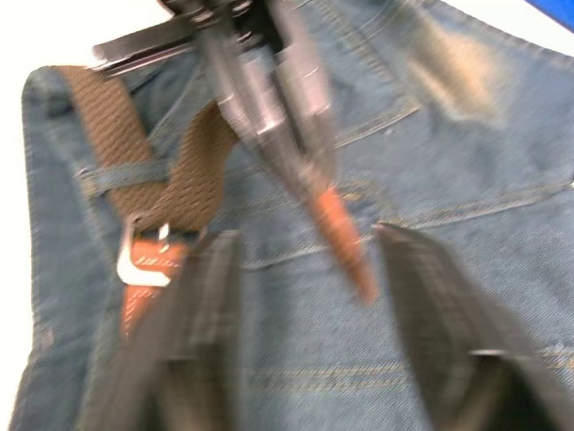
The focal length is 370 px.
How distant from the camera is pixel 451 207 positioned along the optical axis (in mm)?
236

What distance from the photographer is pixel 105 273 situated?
0.675 ft

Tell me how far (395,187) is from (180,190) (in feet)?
0.441

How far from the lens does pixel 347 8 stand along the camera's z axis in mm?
326

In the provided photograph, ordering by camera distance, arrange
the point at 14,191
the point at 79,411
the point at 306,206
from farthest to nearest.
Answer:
the point at 14,191 → the point at 79,411 → the point at 306,206

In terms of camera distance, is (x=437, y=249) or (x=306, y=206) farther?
(x=306, y=206)

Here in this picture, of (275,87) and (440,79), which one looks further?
(440,79)

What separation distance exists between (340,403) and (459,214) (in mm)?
133

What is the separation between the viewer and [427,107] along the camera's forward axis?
278 millimetres

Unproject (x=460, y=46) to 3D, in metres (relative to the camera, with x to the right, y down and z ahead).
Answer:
(0.147, -0.143, 0.315)

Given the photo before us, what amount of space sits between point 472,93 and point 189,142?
22.6cm

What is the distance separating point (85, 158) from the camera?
0.237 meters

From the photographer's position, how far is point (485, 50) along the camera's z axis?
320 millimetres

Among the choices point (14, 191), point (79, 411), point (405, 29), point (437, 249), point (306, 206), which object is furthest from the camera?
point (405, 29)

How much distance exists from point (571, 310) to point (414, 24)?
0.249m

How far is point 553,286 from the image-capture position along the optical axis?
0.691ft

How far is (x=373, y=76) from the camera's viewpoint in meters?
0.292

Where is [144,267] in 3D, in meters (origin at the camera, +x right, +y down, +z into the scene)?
(-0.072, 0.026, 0.188)

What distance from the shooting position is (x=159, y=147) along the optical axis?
23.4 cm

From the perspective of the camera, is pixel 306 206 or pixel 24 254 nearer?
pixel 306 206

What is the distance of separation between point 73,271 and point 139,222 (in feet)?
0.162

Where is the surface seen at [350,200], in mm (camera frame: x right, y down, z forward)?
(39, -10, 234)

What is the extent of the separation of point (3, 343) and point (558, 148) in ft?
1.181
